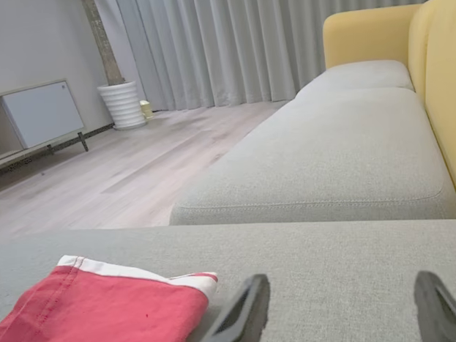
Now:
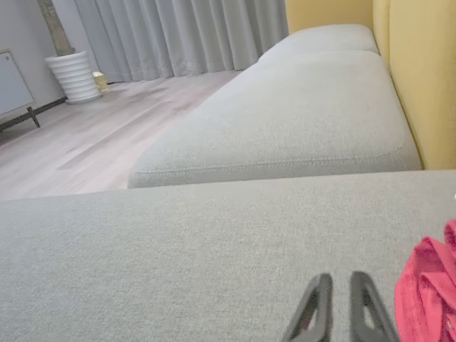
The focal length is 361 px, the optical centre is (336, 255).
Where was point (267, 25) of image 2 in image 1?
[305, 57]
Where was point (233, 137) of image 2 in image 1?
[273, 176]
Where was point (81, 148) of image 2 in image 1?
[125, 172]
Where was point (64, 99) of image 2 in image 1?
[111, 125]
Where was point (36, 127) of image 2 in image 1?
[84, 150]
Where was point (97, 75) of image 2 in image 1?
[144, 104]
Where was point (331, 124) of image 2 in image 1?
[370, 166]
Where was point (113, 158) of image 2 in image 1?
[154, 184]
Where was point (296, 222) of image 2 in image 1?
[339, 275]
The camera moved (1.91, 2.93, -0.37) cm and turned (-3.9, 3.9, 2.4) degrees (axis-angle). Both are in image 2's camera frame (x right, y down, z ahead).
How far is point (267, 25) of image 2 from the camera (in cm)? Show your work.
Same point in image 1: (305, 57)
Lens distortion: small
With the camera's turn undone = (305, 57) rotated by (3.9, -3.9, -2.4) degrees = (269, 24)
Parallax in x = 269 - 267 = 2 px, too small to triangulate
Depth by eye ~ 331.2 cm
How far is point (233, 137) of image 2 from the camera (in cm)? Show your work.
Same point in image 1: (273, 176)
Lens distortion: small
With the camera's turn undone = (273, 176) rotated by (3.9, -3.9, -2.4) degrees = (242, 152)
Parallax in y = 152 - 137 = 15 px
Pixels from centre = 152 - 255 = -103 px
Depth = (focal length * move down - pixels from centre * move ahead) / parallax = (361 * 2.93 - (-103) * (-0.37)) / 15 = (1057.73 - 38.11) / 15 = 1019.62 / 15 = 68.0 cm
